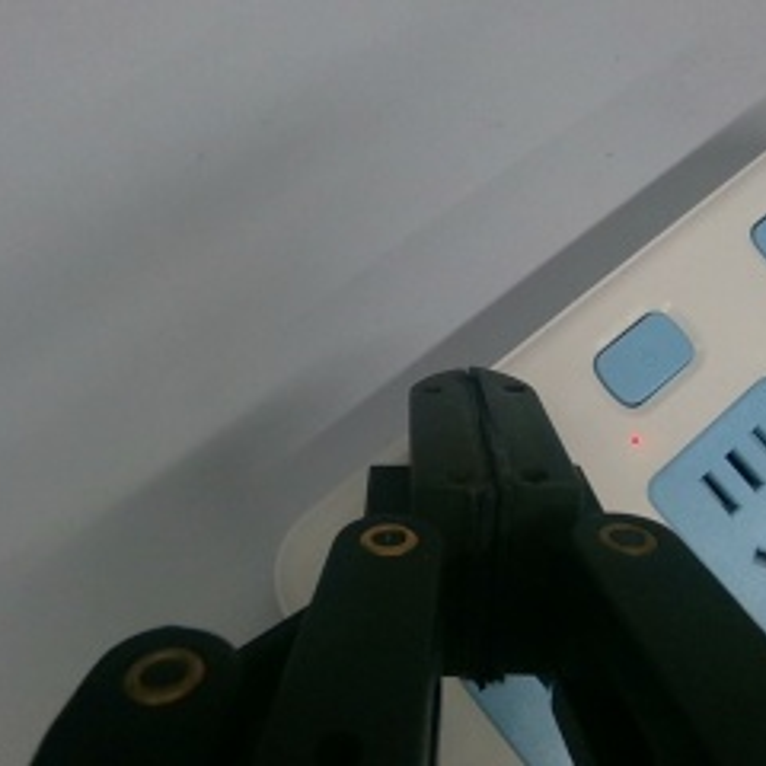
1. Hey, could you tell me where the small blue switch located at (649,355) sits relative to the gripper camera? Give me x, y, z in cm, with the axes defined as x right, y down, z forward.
(4.4, -0.5, 12.3)
